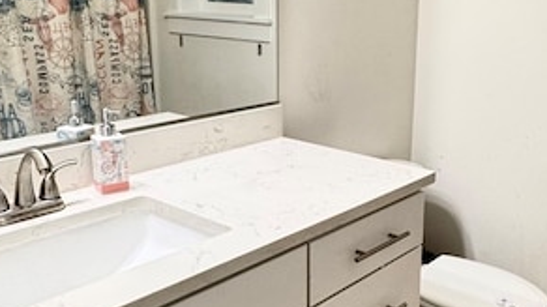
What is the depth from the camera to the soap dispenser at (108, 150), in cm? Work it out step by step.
Edges: (103, 108), (115, 193)
Real size across the line of sight ≈ 18.3 cm
Size in pixels = √((115 − 103)² + (193 − 108)²) = 86 px
Focal length ≈ 640 px
Distance = focal length × real size / size in pixels = 640 × 18.3 / 86 = 136.2 cm
